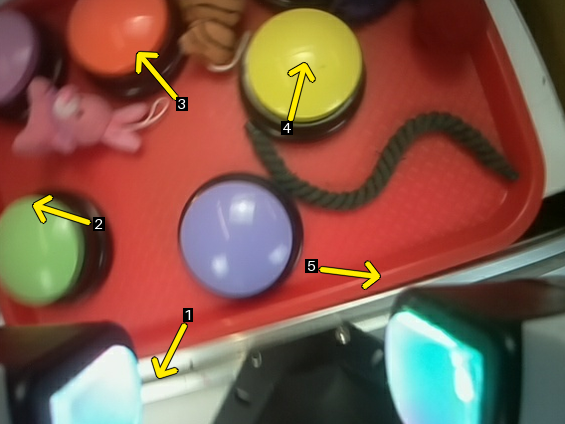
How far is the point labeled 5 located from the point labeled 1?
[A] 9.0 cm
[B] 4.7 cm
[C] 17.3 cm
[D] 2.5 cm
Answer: C
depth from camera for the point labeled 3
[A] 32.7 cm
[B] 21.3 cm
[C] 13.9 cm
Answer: B
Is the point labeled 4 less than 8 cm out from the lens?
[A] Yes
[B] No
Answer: B
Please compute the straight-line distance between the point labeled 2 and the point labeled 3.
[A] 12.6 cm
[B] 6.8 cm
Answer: A
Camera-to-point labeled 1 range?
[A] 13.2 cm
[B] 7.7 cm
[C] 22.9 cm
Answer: C
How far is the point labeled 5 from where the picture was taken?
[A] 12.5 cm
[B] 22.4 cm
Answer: B
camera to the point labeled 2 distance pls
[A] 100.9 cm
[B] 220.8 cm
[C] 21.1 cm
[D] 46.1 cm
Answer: C
